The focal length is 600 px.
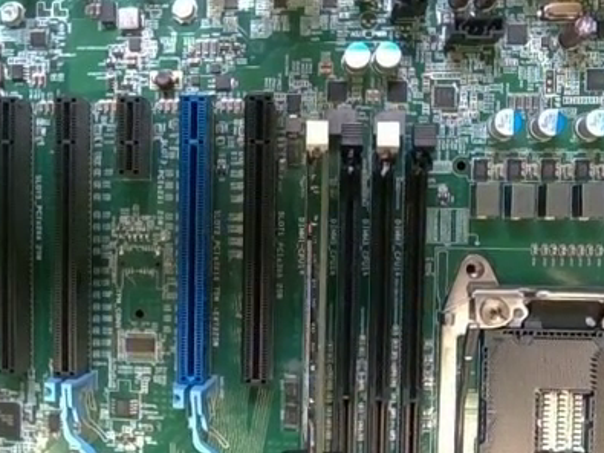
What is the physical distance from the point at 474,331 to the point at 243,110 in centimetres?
10.0

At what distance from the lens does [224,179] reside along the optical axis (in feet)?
0.642

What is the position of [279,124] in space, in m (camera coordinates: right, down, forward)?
(-0.008, -0.033, 0.195)

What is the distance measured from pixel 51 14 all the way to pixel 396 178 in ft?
0.416

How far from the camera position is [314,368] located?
0.627 ft

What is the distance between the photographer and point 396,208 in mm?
193

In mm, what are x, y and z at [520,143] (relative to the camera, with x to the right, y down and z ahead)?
(68, -26, 193)

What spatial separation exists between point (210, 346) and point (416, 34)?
120 millimetres

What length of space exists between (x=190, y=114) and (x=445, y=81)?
81 millimetres

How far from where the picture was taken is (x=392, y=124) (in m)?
0.176

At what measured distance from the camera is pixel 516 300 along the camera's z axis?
0.621 feet

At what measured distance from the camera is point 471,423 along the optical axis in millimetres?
192

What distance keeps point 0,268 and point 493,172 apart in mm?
159

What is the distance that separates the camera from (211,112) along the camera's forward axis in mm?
195

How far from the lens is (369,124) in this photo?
0.194m

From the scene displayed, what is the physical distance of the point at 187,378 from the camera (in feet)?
0.608

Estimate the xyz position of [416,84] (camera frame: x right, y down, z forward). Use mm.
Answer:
(36, -45, 194)

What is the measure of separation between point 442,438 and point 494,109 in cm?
10.5
